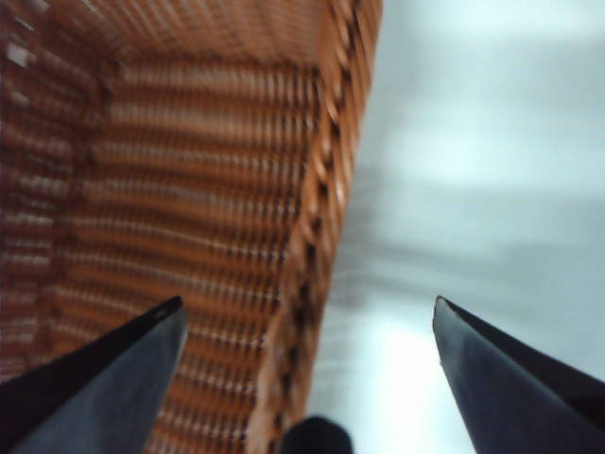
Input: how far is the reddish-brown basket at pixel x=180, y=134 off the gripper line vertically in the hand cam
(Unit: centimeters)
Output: Up 3.5 centimeters.
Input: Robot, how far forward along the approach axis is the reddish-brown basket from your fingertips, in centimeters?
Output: 11.5 centimeters.
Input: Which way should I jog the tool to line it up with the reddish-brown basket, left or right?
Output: Left.
